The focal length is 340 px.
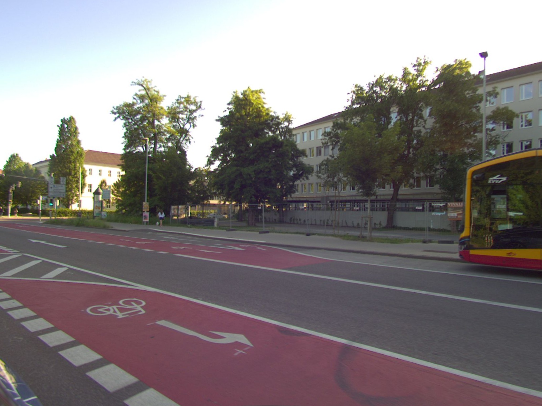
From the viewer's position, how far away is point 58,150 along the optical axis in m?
72.5

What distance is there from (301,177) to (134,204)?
24.6 metres

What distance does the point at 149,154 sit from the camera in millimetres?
42137

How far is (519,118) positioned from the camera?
39.3 metres

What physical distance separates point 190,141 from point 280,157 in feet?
61.6

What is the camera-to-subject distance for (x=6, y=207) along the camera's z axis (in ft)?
238

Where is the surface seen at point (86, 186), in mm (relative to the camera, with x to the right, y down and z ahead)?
(-41167, -3565, 75194)

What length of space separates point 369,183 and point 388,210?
30321 mm

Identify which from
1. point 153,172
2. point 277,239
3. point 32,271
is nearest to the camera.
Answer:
point 32,271

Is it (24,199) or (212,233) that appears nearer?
(212,233)

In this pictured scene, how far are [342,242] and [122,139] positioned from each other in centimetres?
3738

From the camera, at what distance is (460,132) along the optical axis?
31.8 metres

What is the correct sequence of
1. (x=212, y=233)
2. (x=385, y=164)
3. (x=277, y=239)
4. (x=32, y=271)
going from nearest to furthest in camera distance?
(x=32, y=271) < (x=385, y=164) < (x=277, y=239) < (x=212, y=233)

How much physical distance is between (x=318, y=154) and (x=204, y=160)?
20.5 metres

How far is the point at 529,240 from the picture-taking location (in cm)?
849

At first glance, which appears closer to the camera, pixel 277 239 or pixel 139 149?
pixel 277 239

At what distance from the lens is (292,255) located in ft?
40.2

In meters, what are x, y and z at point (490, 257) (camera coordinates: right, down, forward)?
(5.79, 1.40, 8.93)

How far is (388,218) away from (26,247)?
35.2 meters

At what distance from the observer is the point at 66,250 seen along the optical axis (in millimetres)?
12223

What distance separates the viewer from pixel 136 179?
4193 cm

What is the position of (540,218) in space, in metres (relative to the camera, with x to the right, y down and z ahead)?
(6.64, 0.36, 8.35)

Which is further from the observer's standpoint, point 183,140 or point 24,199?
point 24,199
